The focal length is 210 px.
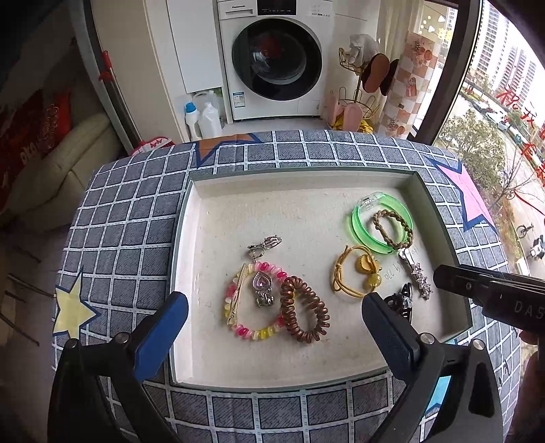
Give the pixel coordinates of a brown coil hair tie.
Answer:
[304, 310]

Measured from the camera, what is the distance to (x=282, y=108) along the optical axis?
3.817 feet

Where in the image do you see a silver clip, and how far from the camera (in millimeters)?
(265, 244), 201 millimeters

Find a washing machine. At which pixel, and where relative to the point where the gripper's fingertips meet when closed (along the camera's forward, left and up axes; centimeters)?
(275, 58), offset (66.6, -0.5, 92.1)

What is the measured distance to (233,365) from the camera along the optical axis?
0.16 meters

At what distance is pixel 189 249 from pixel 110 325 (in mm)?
139

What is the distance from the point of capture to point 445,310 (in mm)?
169

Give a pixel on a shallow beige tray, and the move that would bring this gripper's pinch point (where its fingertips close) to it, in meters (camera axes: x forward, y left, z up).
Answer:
(306, 208), offset (0.105, -0.036, 0.063)

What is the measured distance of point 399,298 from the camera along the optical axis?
0.17 meters

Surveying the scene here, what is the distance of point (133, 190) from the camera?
264mm

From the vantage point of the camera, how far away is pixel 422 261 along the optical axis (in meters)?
0.20

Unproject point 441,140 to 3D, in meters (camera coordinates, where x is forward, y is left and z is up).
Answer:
(0.800, -0.918, 0.511)

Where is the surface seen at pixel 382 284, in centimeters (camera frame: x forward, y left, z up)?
(18.9, -10.9, -5.2)

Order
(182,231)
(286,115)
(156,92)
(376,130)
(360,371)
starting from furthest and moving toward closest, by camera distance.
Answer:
(286,115), (376,130), (156,92), (182,231), (360,371)

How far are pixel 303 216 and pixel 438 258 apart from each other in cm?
17.5

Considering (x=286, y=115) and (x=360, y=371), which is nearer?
(x=360, y=371)

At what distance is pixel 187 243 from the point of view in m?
0.20

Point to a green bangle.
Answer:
(359,228)

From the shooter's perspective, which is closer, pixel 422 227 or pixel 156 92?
pixel 422 227

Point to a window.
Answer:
[503,119]

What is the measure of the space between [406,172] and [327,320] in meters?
0.21

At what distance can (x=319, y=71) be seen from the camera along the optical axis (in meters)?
0.76

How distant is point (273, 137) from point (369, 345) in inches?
11.81
